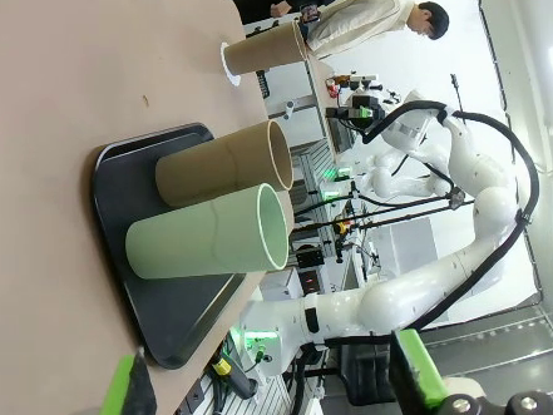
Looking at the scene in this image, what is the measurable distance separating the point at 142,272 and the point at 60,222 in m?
0.111

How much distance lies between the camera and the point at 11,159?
0.326m

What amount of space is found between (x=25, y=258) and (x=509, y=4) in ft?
15.653

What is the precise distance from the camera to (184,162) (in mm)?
522

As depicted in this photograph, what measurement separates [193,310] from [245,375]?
1.310ft

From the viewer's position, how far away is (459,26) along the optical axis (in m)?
2.997

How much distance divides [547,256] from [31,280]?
4950 mm

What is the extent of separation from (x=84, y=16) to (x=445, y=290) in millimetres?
858

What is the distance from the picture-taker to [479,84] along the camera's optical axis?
3101mm

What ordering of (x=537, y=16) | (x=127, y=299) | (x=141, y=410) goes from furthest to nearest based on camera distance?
(x=537, y=16), (x=127, y=299), (x=141, y=410)

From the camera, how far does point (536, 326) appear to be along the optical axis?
3.940 meters

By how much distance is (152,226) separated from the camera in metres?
0.445

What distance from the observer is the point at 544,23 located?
328.6cm

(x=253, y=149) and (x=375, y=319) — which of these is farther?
(x=375, y=319)

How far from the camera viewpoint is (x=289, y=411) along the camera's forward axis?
3.961 feet

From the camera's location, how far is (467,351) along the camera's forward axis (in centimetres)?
380.7

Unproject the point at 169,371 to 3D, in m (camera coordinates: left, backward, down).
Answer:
(0.121, -0.489, 0.189)

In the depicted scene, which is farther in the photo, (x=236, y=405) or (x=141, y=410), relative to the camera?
(x=236, y=405)

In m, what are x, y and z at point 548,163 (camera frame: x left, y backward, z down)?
(-2.681, -3.925, -0.403)

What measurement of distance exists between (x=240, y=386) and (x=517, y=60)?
14.157ft

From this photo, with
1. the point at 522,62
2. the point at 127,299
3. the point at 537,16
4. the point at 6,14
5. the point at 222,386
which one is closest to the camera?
the point at 6,14

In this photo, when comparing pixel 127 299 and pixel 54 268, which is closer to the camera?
pixel 54 268

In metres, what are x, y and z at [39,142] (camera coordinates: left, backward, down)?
(0.211, -0.365, -0.056)
